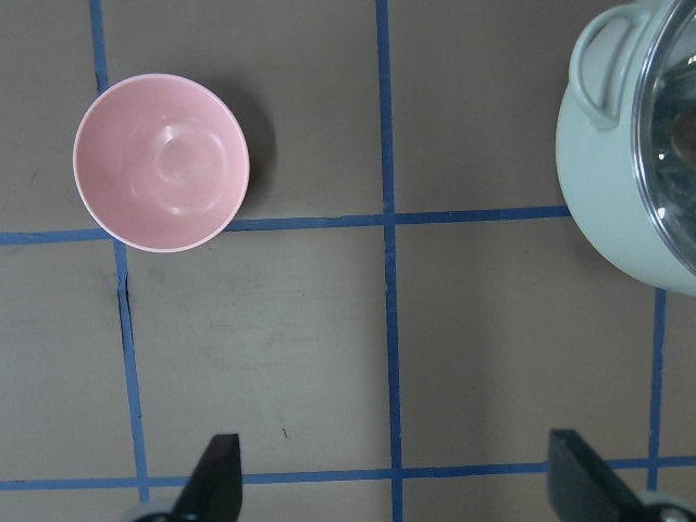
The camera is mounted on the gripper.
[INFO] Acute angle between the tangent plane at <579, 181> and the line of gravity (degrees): 3°
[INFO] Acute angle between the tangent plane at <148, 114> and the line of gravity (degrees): 32°
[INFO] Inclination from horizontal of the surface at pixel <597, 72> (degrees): 79°
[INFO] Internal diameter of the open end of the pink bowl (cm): 12.6 centimetres
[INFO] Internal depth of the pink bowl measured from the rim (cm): 4.9 centimetres
